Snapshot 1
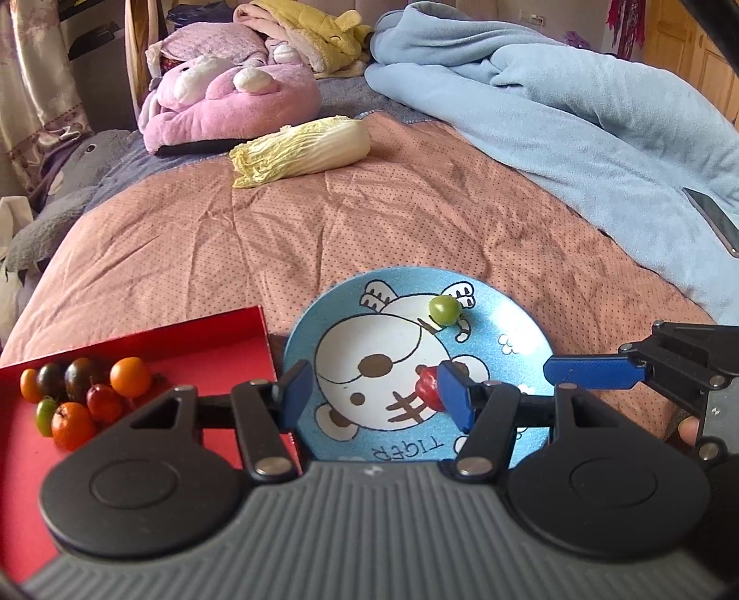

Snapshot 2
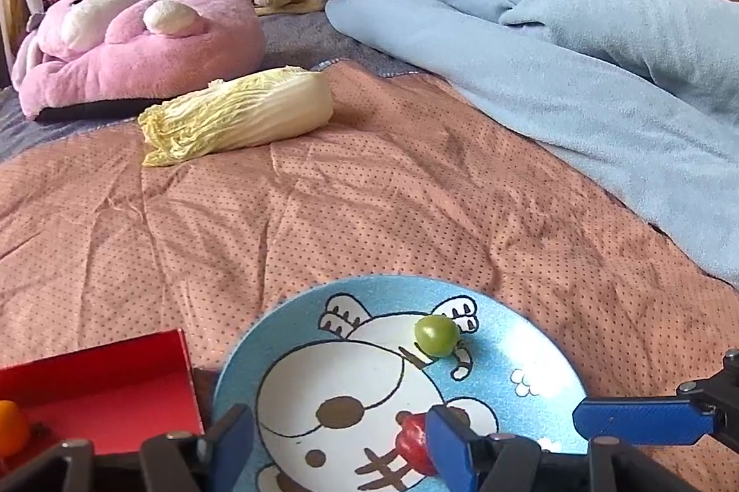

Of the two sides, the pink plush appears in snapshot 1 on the left.
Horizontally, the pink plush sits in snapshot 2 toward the left.
